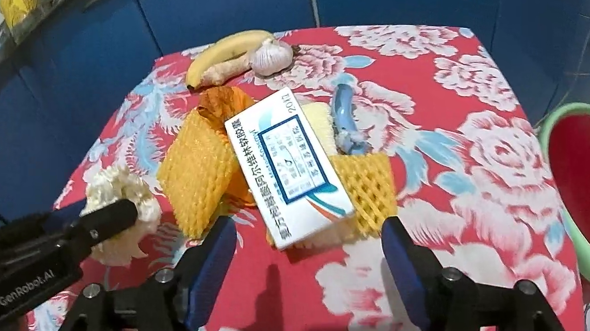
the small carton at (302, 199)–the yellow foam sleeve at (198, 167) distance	3.5 inches
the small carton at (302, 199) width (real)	1.9 inches
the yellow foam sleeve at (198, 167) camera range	7.5 inches
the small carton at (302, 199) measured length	3.9 inches
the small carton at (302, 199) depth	6.0 inches
